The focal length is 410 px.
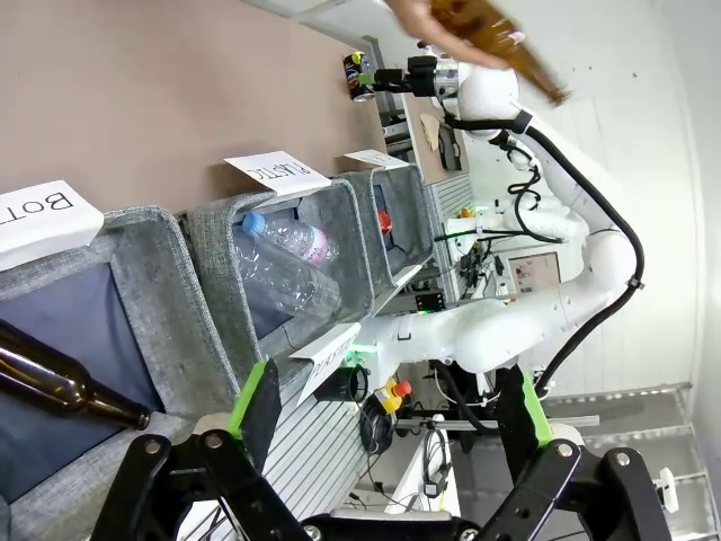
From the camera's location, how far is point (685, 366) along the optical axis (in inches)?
104.18

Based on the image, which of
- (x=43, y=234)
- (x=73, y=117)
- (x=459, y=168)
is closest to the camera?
(x=43, y=234)

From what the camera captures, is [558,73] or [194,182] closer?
[194,182]

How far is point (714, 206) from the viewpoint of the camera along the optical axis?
2.102 metres

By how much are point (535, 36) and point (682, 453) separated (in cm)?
328.9

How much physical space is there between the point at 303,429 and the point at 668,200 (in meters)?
3.004

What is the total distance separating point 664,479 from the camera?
0.440 meters

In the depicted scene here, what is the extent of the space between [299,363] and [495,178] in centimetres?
269.3

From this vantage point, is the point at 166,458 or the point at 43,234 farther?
the point at 43,234

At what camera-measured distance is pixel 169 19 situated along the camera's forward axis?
0.400 meters

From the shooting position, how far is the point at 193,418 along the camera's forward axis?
37.8 cm

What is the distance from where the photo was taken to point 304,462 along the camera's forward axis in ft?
2.491

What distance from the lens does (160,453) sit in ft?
0.288

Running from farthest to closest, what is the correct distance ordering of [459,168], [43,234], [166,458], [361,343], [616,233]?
[459,168]
[361,343]
[616,233]
[43,234]
[166,458]

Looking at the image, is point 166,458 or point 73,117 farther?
point 73,117

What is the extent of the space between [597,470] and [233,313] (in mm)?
369

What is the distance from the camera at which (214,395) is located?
36.8 centimetres

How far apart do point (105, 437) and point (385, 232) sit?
27.10 inches

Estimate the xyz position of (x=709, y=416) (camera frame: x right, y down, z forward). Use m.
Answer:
(2.599, 0.960, 2.219)

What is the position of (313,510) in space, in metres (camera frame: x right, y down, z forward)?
(-0.115, 0.460, 0.765)

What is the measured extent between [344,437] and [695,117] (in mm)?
3087

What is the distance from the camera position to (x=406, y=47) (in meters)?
2.799

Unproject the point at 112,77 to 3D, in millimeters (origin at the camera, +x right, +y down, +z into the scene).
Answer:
(-280, -233, 339)
